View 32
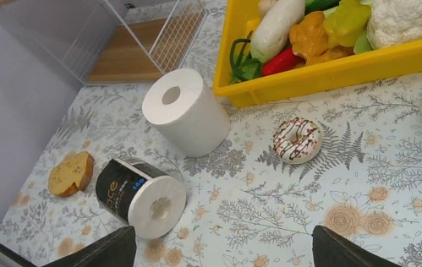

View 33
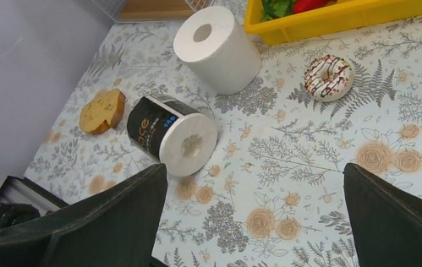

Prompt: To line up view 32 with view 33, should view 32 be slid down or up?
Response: up

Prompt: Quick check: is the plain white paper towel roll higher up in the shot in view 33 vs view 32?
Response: yes

